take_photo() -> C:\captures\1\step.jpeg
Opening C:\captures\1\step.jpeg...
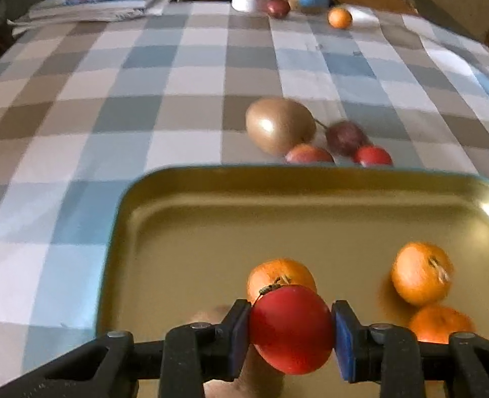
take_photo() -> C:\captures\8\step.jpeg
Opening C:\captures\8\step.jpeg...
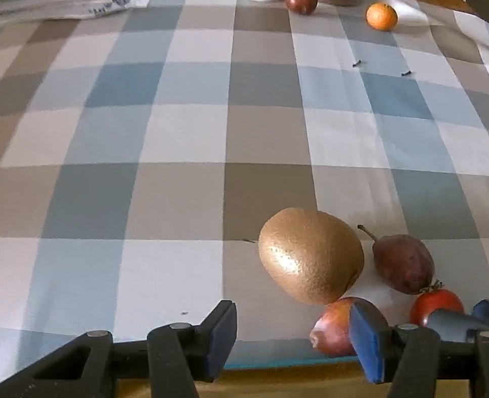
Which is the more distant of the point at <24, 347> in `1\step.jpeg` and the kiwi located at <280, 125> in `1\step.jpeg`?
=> The kiwi located at <280, 125> in `1\step.jpeg`
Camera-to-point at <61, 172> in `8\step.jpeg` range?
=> About 27.0 cm
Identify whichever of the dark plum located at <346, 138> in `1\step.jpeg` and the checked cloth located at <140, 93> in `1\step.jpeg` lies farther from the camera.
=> The checked cloth
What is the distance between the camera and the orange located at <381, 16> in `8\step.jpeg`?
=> About 40.1 cm
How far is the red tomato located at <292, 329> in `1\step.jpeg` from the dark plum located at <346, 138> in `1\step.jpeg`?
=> About 22.0 cm
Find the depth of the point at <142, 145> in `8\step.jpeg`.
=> About 28.7 cm
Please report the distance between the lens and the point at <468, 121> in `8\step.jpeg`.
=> About 33.0 cm
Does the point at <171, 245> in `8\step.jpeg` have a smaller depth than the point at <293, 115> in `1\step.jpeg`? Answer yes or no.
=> Yes
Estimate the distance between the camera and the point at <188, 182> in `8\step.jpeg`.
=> About 26.8 cm
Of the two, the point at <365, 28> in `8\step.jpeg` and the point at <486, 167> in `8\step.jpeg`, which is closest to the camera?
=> The point at <486, 167> in `8\step.jpeg`
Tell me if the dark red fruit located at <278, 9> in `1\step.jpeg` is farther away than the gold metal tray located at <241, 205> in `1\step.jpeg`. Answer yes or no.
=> Yes
